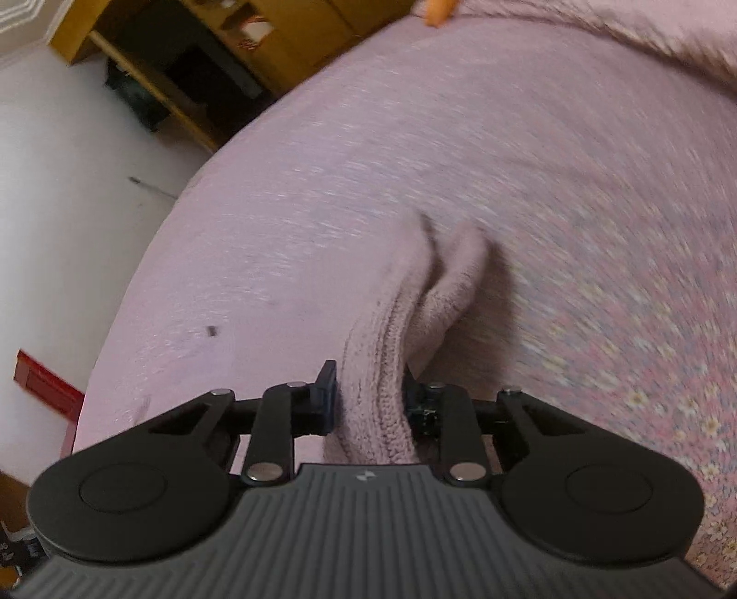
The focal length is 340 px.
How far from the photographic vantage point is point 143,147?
86.66 inches

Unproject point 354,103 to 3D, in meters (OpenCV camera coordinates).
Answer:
(-0.020, -0.382, 0.621)

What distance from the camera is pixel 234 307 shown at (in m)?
0.431

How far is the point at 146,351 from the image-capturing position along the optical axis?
567 millimetres

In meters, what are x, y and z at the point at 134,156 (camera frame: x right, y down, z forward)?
(-1.792, -1.061, 2.091)

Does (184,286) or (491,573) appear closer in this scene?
(491,573)

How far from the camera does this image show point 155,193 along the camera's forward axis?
219.1cm

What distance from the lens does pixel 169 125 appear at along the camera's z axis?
2.529 m

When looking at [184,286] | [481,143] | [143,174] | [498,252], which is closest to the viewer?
[498,252]

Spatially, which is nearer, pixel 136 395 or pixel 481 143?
pixel 481 143

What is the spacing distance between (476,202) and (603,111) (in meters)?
0.174

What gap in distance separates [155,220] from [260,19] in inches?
69.06

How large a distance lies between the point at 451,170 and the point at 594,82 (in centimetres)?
21.3

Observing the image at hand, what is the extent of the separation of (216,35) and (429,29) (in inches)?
101.95

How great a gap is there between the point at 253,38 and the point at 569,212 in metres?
2.894

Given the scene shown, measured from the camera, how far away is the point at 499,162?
0.286m

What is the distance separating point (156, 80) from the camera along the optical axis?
80.93 inches

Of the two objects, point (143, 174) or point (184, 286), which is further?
point (143, 174)

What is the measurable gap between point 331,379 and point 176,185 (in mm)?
2890

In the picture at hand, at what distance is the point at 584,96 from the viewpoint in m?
0.265

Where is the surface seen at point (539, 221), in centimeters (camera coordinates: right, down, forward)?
(13.0, -5.3, 22.8)

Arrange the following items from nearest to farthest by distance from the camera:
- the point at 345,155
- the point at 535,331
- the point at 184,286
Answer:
the point at 535,331, the point at 345,155, the point at 184,286

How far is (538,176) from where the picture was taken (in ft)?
0.822
